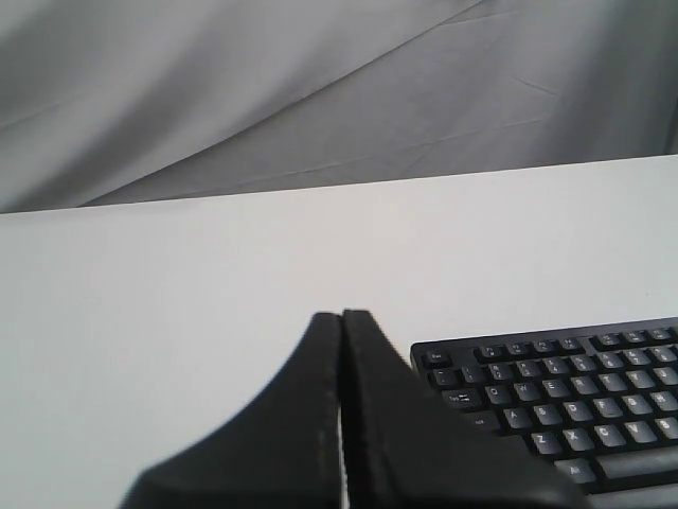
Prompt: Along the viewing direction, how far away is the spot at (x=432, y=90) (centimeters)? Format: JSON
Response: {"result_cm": 99.7}

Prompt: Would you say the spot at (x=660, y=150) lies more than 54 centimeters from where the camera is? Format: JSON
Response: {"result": true}

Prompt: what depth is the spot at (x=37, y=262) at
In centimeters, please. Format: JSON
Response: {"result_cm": 52.3}

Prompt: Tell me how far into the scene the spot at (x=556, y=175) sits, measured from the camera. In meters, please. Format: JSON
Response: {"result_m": 0.631}

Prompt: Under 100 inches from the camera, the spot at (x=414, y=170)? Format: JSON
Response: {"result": true}

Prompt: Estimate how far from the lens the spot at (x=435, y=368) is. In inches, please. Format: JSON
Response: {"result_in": 13.8}

